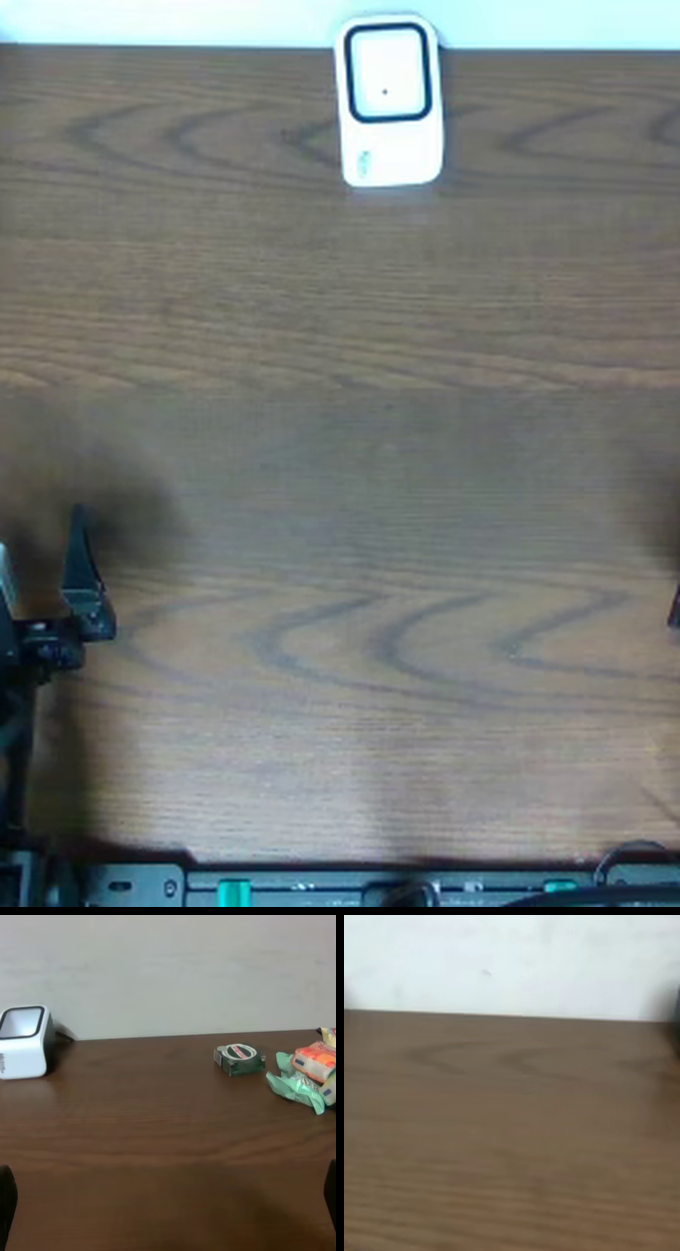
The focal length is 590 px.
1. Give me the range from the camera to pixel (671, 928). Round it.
Its depth is about 23 in.
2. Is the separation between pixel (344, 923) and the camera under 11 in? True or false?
false
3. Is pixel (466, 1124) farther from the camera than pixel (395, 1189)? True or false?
true
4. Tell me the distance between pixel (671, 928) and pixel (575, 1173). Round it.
The distance is about 12 in.
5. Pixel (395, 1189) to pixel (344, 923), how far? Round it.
Around 12 in, point to point.
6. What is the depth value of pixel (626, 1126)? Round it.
Around 18 in.
